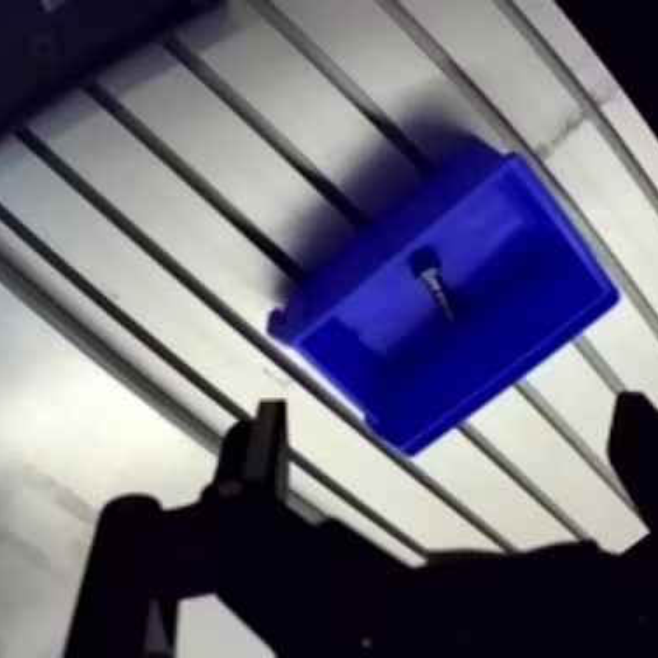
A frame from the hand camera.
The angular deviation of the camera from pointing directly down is 25 degrees.
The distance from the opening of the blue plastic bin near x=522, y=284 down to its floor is 7.2 centimetres.
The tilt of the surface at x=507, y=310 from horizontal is 83 degrees.
